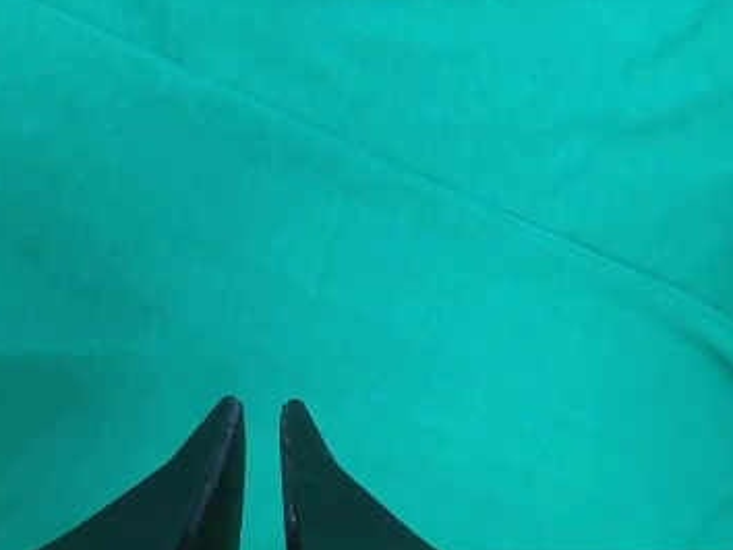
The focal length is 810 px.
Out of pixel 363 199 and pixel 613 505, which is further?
pixel 613 505

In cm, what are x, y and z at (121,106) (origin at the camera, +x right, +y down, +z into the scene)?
(-5.3, -3.7, 17.4)

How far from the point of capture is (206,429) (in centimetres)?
12.6

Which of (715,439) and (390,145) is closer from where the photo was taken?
(390,145)

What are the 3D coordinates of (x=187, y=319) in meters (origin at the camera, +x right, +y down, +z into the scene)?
(-0.042, 0.010, 0.187)

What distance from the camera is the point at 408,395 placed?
22.2cm

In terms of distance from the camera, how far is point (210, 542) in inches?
3.86

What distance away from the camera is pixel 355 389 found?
21.3 cm

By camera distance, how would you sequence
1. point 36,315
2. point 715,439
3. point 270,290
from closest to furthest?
point 36,315
point 270,290
point 715,439

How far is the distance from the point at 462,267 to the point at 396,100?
1.95 inches

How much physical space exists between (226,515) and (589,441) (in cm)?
17.0

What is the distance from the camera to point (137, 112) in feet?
0.578

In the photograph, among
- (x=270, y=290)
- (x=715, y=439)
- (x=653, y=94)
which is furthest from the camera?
(x=715, y=439)

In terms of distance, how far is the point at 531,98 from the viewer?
0.233 m

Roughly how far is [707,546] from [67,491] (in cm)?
23.3

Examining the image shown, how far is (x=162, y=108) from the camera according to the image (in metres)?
0.179

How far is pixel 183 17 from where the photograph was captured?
0.589ft

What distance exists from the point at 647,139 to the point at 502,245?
64 millimetres

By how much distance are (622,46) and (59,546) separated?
8.75 inches

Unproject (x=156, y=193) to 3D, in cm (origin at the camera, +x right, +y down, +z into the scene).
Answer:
(-4.7, -1.8, 18.0)

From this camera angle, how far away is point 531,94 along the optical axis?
23.3 centimetres

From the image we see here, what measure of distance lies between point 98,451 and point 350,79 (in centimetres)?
10.8

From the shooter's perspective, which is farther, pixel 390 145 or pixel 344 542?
pixel 390 145
